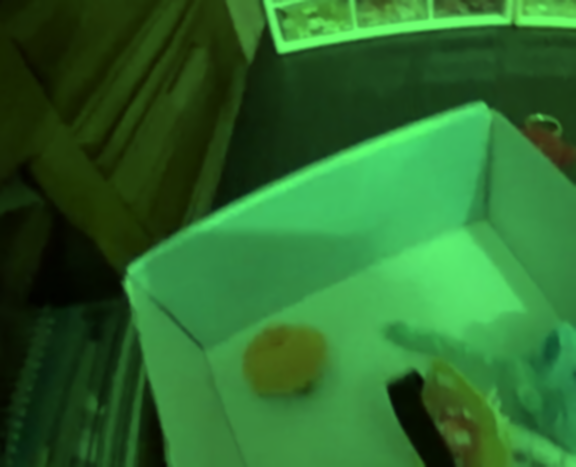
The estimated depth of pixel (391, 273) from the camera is 23.1 cm.
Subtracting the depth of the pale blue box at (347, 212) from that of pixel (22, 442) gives 10.5 cm.
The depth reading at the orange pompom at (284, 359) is 20.0 cm.
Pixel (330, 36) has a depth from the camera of 37.7 cm.
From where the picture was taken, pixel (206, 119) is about 58.1 cm away.
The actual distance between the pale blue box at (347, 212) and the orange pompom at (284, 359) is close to 6.4 cm.
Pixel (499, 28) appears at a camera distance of 34.9 cm.
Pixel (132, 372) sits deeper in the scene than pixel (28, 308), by 7.8 cm.
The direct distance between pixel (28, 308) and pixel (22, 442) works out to 9.4 cm.
